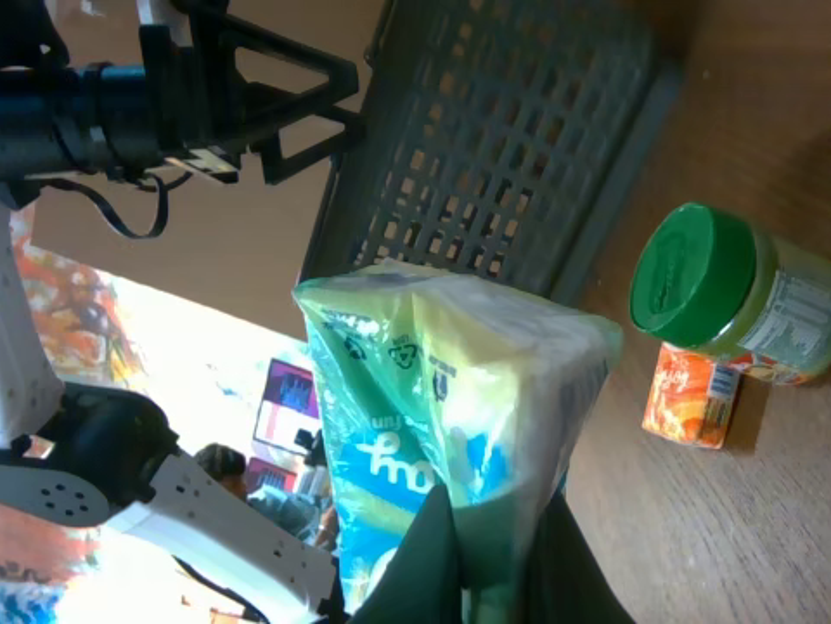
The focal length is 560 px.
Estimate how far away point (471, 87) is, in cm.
51.4
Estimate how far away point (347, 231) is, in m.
0.540
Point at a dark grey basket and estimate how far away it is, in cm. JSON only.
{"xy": [520, 97], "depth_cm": 52.6}
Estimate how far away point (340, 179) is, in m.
0.514
